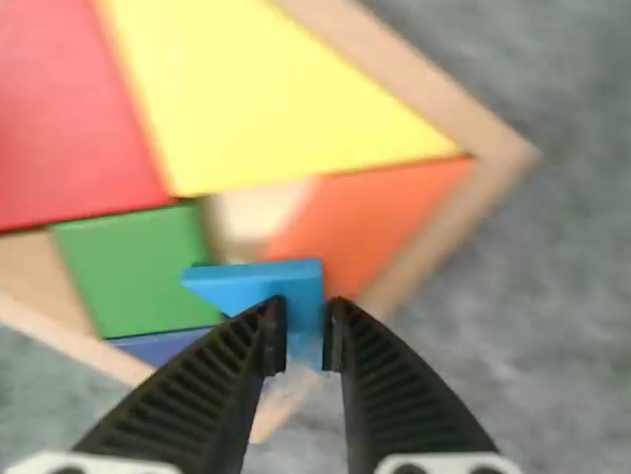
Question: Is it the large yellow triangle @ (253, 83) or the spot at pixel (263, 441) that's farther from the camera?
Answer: The spot at pixel (263, 441)

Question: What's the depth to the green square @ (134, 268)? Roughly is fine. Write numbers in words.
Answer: One hundred twenty-eight millimetres

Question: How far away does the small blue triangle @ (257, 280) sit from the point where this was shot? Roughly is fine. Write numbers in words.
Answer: One hundred twenty-six millimetres

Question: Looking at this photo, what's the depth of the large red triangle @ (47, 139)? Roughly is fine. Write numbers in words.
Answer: One hundred eleven millimetres

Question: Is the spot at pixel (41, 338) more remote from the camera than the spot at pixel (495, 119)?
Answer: Yes

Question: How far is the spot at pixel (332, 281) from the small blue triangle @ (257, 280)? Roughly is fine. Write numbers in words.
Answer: Twenty-one millimetres

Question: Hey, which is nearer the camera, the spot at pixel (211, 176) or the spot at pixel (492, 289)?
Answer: The spot at pixel (211, 176)

